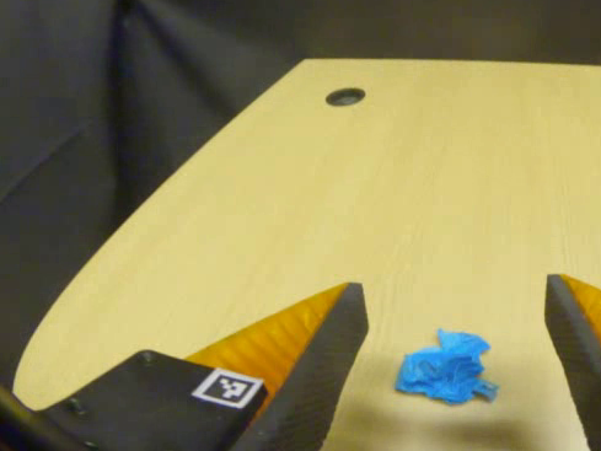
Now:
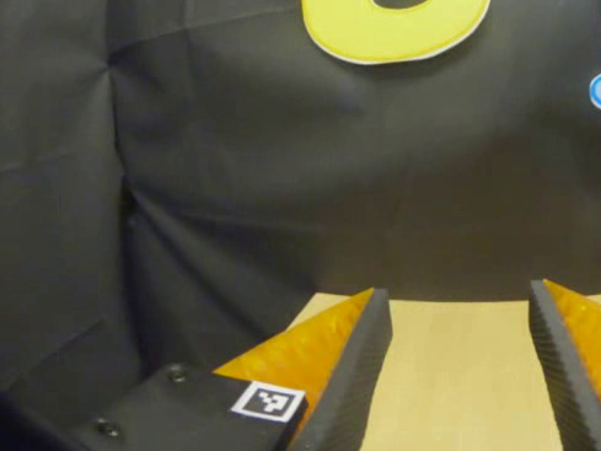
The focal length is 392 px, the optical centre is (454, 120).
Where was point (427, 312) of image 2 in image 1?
[411, 73]
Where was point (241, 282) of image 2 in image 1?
[228, 59]
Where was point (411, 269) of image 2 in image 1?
[403, 19]
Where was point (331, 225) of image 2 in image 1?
out of view
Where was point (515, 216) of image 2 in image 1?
out of view
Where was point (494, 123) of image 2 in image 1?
out of view
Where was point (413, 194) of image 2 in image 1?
out of view
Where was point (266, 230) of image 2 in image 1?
out of view
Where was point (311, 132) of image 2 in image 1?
out of view
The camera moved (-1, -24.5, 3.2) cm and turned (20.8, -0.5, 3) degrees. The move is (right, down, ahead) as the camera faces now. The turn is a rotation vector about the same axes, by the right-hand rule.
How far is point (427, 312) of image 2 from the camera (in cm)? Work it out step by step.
Match in image 1: (411, 73)
Lens distortion: too large to triangulate
Depth ≈ 62.5 cm
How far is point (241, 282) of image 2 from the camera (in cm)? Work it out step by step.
Match in image 1: (228, 59)
Lens distortion: too large to triangulate
Depth ≈ 67.5 cm
